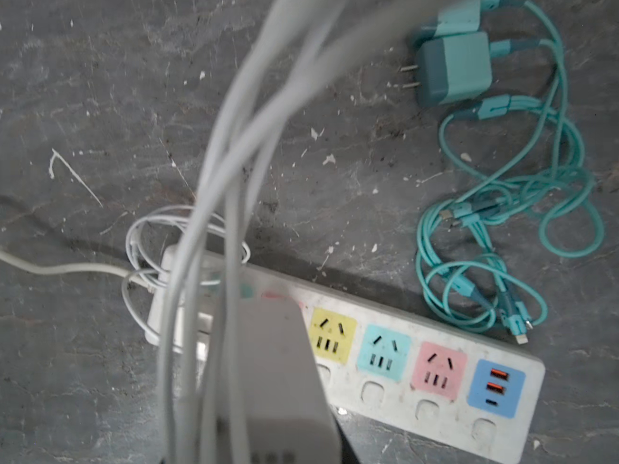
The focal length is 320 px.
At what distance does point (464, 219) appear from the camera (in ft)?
0.868

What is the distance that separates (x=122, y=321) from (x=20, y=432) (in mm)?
146

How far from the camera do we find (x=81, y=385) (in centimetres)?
27.1

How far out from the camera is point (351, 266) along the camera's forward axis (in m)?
0.283

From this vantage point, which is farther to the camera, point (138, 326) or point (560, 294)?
point (560, 294)

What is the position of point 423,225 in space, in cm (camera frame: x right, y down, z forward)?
(8.9, -0.5, 27.5)

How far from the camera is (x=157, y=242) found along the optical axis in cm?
27.3

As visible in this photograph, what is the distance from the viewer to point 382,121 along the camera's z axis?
283mm

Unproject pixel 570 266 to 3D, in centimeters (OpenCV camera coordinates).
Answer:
(20.9, 2.6, 29.3)

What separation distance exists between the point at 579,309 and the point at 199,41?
38.3 centimetres

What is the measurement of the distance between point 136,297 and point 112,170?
112 mm

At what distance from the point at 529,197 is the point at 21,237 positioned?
43.4 centimetres

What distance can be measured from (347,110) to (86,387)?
0.333 metres

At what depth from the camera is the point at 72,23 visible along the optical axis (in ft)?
0.876

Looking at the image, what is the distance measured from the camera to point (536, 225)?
292 mm

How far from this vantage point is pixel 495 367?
0.854 ft

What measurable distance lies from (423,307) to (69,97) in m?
0.364

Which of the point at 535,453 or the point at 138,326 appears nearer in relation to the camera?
the point at 138,326

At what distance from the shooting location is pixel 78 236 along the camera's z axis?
26.9 cm

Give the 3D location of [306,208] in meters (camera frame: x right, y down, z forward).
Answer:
(-0.005, -0.019, 0.280)

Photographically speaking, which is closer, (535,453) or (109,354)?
(109,354)
